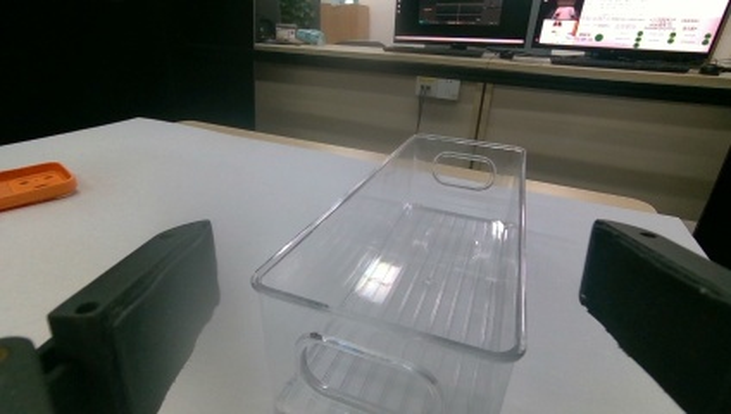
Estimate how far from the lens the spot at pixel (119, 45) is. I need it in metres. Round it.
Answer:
1.3 m
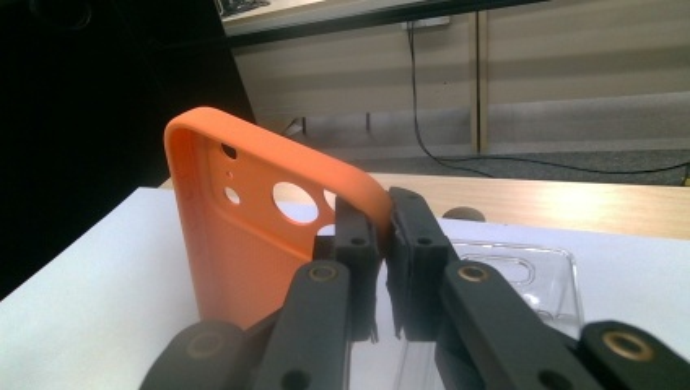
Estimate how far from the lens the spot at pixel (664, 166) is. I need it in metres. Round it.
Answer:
1.3 m
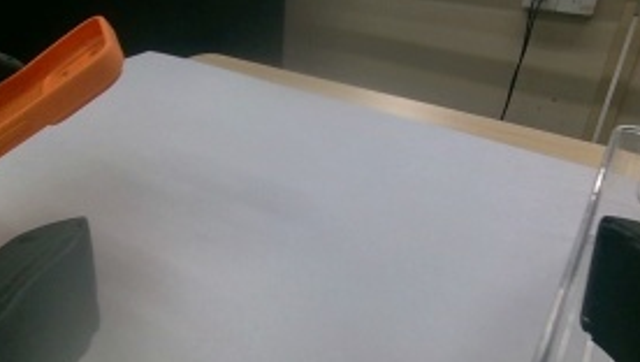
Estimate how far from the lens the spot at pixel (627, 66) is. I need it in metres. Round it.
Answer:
1.3 m
